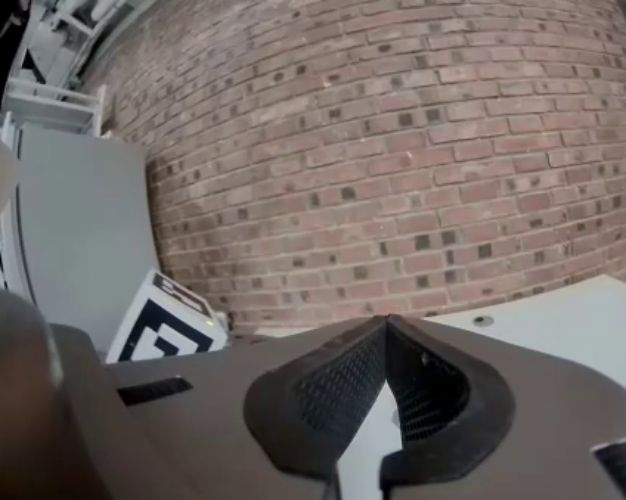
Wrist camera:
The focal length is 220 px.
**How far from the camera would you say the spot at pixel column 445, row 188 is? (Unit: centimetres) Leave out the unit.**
50.2

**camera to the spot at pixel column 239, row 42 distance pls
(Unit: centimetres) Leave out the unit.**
63.2

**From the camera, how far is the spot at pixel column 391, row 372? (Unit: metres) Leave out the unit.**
0.101

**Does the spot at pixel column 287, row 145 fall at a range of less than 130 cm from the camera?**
yes

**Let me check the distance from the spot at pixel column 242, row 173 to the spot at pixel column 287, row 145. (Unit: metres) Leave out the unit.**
0.180

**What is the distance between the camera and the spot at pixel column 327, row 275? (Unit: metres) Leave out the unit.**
0.691

